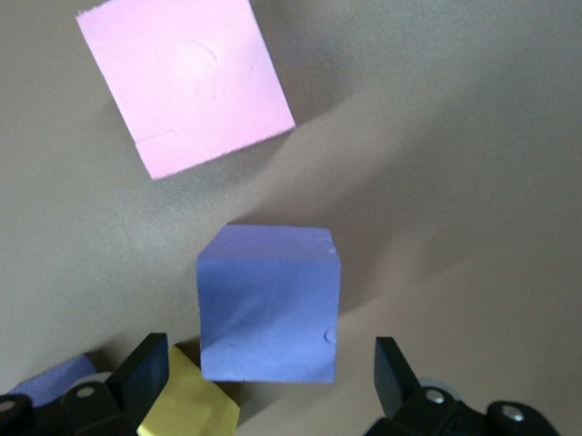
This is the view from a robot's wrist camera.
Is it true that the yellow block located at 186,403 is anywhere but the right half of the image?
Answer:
Yes
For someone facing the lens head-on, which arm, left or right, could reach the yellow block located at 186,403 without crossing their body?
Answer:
Right
